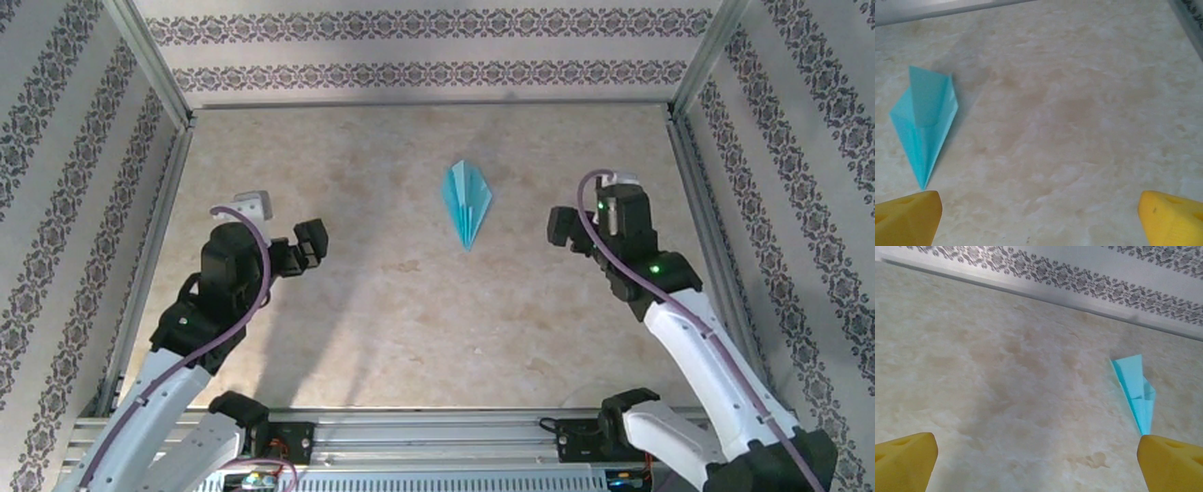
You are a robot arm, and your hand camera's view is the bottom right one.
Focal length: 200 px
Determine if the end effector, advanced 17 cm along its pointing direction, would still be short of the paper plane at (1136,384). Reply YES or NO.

YES

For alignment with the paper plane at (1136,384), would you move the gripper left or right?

right

